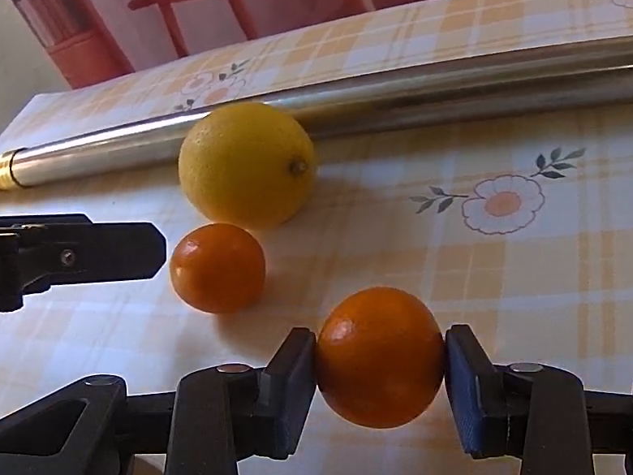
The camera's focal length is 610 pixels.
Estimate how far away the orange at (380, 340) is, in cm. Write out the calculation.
Actual size ≈ 3.1 cm
Edge pixels: (380, 287), (380, 428)
Size in the image = 428 - 287 = 141 px
Distance = focal length × actual size / size in the image = 610 × 3.1 / 141 = 13.4 cm
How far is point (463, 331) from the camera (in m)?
0.127
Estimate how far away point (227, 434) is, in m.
0.075
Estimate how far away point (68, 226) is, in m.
0.219
